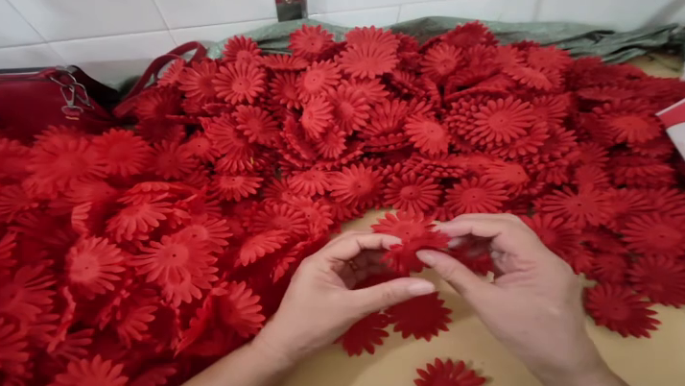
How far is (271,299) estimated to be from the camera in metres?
0.25

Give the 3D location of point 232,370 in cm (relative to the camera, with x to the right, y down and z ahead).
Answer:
(-7.7, 16.4, 19.7)

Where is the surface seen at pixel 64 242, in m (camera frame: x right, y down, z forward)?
(-0.229, 0.054, 0.226)

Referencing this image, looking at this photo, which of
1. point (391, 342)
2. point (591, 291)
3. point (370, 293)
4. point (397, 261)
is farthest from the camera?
point (591, 291)

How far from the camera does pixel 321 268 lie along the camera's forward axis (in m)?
0.23

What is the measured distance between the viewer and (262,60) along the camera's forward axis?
343 mm

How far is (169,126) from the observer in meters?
0.35

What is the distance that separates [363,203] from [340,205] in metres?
0.03

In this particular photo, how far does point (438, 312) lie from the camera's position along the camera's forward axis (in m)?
0.28

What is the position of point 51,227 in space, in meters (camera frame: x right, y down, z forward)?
(-0.247, 0.038, 0.233)

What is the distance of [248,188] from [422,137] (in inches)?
7.43

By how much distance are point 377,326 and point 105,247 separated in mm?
241

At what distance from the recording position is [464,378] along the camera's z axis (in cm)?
24.5

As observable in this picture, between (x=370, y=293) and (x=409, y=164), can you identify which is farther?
(x=409, y=164)

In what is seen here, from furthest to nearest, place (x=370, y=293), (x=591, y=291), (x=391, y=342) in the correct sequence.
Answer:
(x=591, y=291) > (x=391, y=342) > (x=370, y=293)

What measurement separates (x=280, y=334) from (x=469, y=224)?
0.562 ft

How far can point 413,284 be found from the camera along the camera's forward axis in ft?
0.66

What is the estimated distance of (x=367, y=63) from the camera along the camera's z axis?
31.8 centimetres

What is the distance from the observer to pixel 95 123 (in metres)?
0.33

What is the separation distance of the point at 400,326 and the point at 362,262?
82 mm

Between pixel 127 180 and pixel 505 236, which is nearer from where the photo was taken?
pixel 505 236

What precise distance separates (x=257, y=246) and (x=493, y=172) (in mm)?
246
